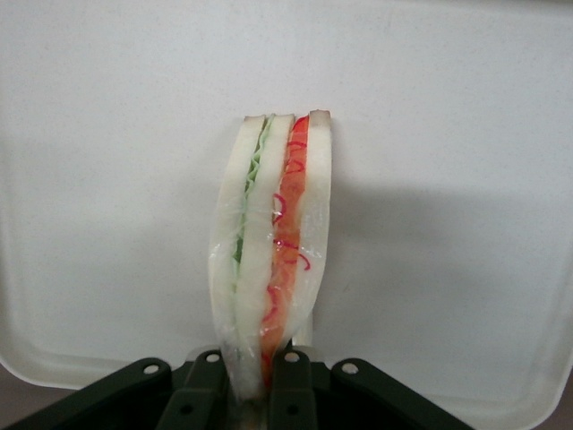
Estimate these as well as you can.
The breadth of the sandwich is about 1.8 inches.
From the viewpoint of this photo, the sandwich is 5.3 inches away.
